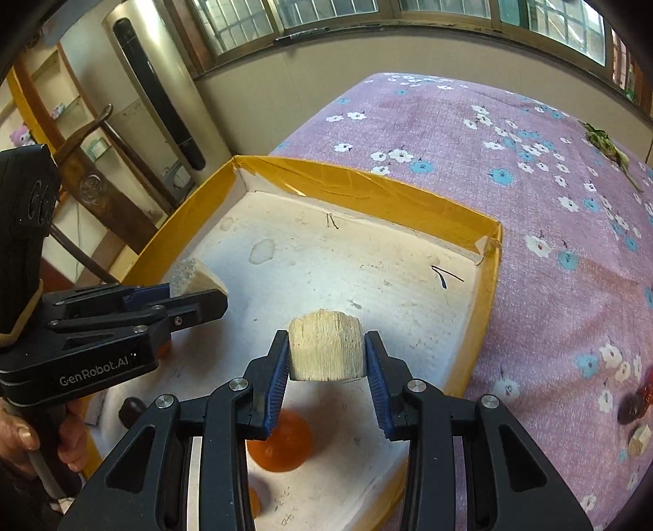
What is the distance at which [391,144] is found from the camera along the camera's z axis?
0.247 m

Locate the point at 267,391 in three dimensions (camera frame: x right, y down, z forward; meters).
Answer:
(-0.019, 0.039, 0.076)

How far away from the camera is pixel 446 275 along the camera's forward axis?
15.0cm

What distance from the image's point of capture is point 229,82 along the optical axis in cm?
119.1

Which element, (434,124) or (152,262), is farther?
(434,124)

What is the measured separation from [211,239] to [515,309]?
24.8 cm

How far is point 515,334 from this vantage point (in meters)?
0.119

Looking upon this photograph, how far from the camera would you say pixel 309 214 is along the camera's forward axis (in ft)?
0.659

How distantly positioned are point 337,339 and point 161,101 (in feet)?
5.642

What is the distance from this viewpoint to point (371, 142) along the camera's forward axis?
0.258 metres

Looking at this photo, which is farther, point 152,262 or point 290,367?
point 152,262

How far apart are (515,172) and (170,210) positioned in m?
2.017

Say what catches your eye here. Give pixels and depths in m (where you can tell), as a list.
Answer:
- purple flowered tablecloth (531, 135)
- dark fruit (132, 409): 0.118 m
- similar pale chunk (327, 351): 0.096 m

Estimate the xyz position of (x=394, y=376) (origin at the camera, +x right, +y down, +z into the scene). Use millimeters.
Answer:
(25, 38, 84)

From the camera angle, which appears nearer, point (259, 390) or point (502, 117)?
point (259, 390)

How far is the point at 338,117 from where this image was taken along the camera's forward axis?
0.301 meters

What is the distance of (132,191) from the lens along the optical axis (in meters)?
1.339

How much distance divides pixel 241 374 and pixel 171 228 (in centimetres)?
13.4
